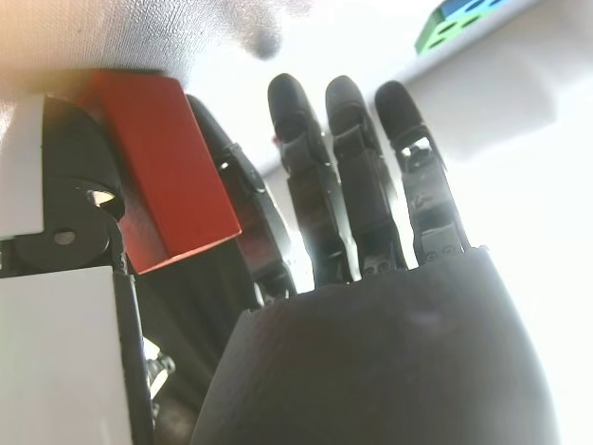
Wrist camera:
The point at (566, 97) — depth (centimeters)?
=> About 25.2 cm from the camera.
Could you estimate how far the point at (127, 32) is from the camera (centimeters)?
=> Looks like 8.2 cm.
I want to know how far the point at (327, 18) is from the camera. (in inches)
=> Depth: 4.8 in.
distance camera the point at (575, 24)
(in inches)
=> The depth is 9.2 in.
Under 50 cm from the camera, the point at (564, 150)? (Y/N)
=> Y
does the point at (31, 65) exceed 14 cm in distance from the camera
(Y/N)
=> N
